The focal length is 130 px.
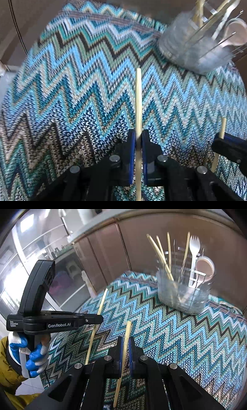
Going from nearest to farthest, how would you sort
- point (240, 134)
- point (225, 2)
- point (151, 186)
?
point (151, 186) → point (225, 2) → point (240, 134)

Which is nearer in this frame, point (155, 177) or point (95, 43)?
point (155, 177)

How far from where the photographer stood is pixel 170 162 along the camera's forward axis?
71mm

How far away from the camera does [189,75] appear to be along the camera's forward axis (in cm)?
23.2

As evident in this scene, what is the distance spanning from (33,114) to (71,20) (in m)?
0.183

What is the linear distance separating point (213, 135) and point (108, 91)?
0.208m

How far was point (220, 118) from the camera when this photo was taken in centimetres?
21.8

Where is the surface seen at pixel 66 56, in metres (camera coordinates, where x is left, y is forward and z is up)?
(0.088, 0.175, 0.065)

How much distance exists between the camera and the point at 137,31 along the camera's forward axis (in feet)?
0.768

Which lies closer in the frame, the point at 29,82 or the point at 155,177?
the point at 155,177

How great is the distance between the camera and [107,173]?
6.8 cm

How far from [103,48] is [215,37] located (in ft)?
0.688

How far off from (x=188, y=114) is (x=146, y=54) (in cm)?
12.7

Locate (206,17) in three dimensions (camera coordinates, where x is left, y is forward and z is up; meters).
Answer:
(-0.142, 0.159, 0.148)

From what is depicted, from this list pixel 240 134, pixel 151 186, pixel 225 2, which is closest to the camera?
pixel 151 186

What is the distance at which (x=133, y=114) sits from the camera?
0.173 m

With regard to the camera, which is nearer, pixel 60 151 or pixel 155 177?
pixel 155 177

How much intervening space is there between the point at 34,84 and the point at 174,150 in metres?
0.221

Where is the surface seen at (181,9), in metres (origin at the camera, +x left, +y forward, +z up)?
(-0.134, 0.232, 0.222)

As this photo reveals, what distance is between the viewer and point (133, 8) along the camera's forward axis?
0.257 metres

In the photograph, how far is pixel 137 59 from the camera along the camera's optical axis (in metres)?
0.207

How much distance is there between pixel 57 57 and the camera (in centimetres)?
17.1

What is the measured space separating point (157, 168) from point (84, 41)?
0.205 metres
